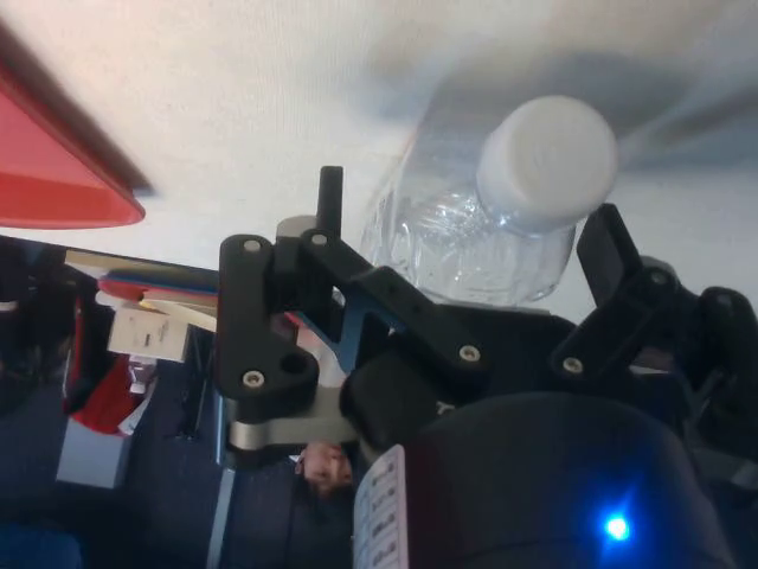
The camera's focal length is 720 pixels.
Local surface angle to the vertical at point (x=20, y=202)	29°
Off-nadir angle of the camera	81°
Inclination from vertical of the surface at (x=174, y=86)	90°
